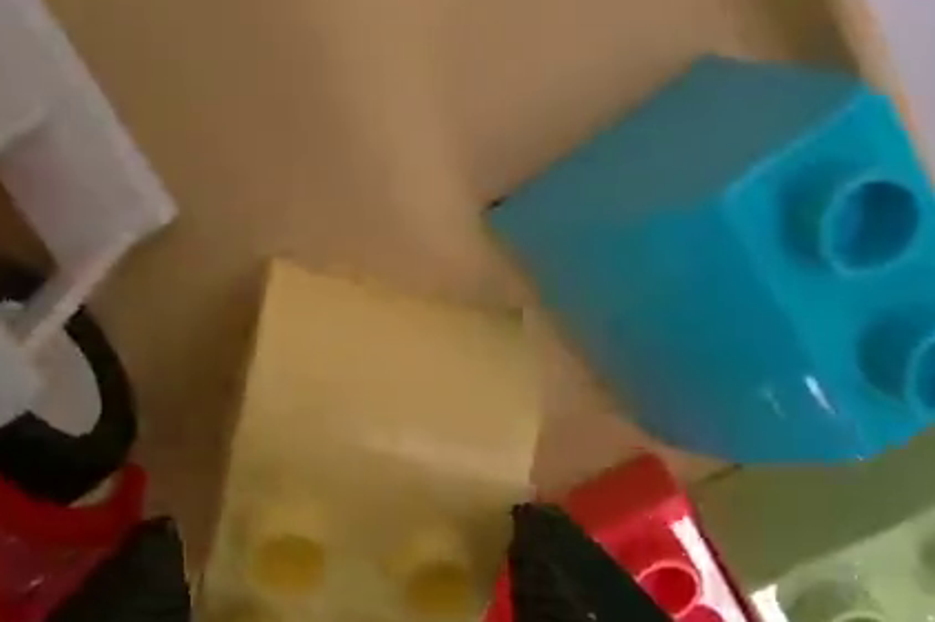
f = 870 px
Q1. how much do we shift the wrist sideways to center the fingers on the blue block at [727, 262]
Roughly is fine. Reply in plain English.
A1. Maybe 3 cm right.

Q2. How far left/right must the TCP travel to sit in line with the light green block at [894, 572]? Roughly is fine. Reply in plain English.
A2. 6 cm right, more or less.

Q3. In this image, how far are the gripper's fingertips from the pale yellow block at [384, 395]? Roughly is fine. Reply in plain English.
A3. Around 2 cm, I'd say.

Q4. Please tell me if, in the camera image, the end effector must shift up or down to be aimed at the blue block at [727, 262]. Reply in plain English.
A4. Up, in the image.

